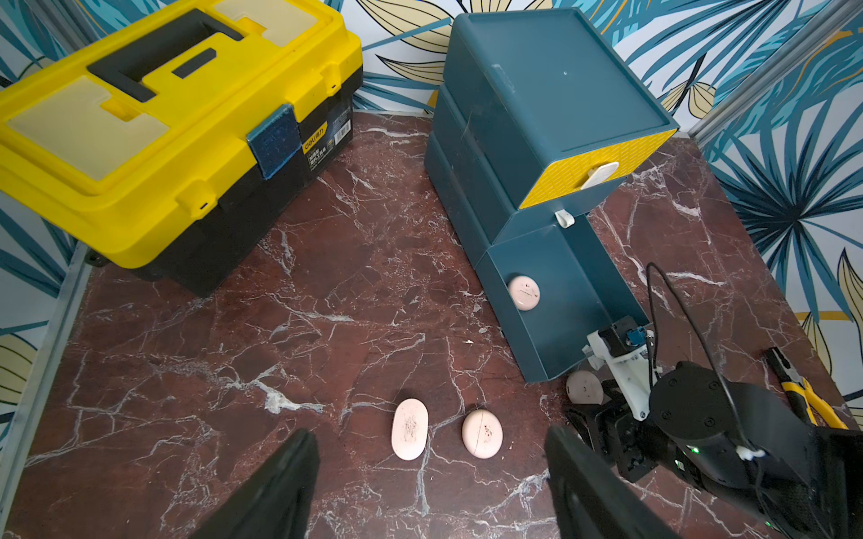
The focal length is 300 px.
Operator: Estimate the distance from the fingertips to the yellow toolbox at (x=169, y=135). [cm] Number only.
Robot: 32.0
